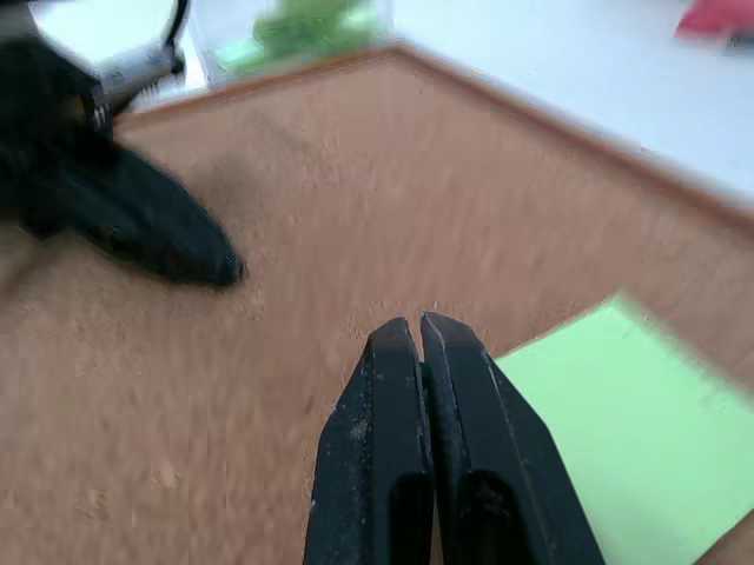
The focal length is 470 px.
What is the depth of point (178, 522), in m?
0.10
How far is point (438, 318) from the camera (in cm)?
9.3
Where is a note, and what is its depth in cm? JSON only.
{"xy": [624, 412], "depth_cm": 11.5}
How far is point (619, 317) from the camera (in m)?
0.14
